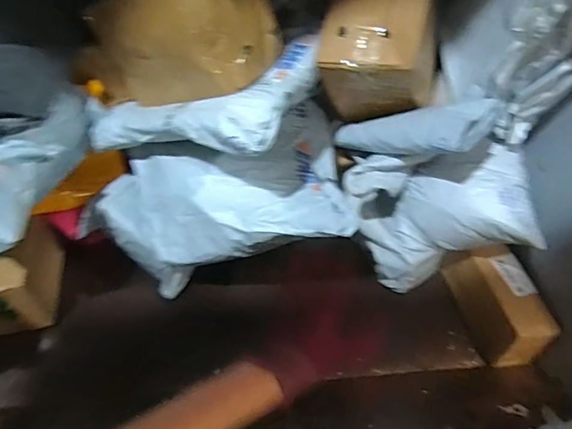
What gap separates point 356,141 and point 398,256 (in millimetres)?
201

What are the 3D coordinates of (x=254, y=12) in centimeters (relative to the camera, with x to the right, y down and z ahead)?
(-4.0, -25.8, 58.0)

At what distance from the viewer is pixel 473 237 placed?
64.6 centimetres

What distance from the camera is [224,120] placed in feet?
1.793

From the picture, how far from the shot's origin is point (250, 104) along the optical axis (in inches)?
21.86

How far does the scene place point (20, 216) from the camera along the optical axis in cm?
59.4

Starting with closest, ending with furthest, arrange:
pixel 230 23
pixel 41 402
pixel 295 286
pixel 230 23, pixel 41 402, pixel 295 286

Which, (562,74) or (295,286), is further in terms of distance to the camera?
(295,286)

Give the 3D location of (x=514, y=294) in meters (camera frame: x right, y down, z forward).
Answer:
(0.333, 0.116, 0.665)

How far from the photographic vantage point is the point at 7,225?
0.588 meters

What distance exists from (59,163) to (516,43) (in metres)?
0.627

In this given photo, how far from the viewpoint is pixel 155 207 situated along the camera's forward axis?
0.689 metres

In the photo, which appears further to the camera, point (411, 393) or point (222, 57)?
point (411, 393)

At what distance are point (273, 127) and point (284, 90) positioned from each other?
57 millimetres

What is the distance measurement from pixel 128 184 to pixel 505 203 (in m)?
0.575

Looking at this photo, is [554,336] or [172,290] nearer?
[554,336]

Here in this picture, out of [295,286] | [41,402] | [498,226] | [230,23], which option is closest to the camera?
[230,23]

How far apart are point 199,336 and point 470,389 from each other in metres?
0.493

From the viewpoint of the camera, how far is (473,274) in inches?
28.32

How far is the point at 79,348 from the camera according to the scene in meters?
0.733

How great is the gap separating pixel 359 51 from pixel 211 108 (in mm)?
210

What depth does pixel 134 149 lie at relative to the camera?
737mm

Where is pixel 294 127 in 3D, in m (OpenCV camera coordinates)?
(0.014, -0.142, 0.744)
